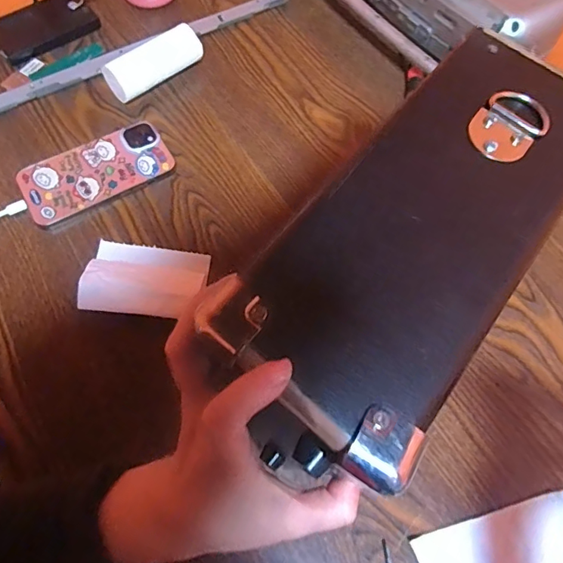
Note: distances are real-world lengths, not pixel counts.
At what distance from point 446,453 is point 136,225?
0.328 meters

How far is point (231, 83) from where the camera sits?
511 mm

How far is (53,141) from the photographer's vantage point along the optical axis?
1.491 feet

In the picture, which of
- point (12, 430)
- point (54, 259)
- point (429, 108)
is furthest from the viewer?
point (54, 259)

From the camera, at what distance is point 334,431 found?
0.183 meters

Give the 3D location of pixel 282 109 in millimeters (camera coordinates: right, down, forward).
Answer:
(1, -190, 505)

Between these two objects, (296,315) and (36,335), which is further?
(36,335)

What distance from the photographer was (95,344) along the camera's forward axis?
38.5 centimetres

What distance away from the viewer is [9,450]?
34.7 centimetres

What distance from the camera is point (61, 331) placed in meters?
0.388

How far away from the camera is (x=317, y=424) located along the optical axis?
184mm

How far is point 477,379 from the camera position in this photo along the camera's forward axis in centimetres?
42.0

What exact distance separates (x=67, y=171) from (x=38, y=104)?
0.333 ft

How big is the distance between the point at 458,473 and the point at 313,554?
0.128 metres

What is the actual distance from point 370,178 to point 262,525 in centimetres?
17.4

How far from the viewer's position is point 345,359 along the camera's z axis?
0.192 m

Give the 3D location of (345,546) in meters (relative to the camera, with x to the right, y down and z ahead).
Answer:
(0.044, 0.189, 0.361)

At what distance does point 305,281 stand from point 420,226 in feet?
0.203

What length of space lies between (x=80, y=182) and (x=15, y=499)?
0.269m

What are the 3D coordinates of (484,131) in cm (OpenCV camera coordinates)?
(10.1, -7.6, 24.0)

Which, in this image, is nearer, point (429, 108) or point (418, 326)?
point (418, 326)

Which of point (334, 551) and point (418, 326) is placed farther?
point (334, 551)

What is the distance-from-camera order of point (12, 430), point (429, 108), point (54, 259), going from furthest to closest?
point (54, 259)
point (12, 430)
point (429, 108)
